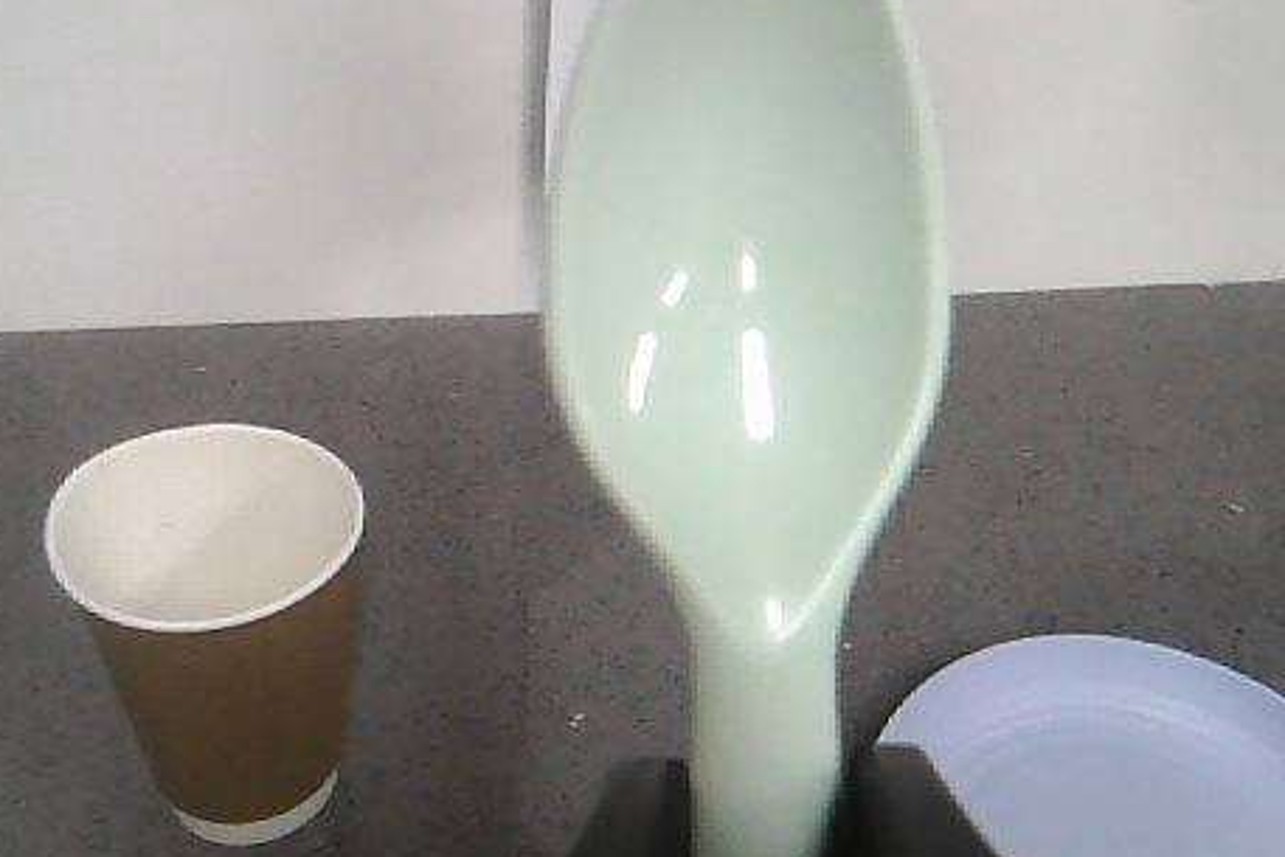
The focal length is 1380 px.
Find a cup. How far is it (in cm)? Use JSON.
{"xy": [201, 540], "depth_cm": 45.8}
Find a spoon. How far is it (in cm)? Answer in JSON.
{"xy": [743, 254], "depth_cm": 13.8}
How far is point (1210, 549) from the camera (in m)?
0.67
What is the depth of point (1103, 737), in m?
0.56
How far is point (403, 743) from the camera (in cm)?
52.3
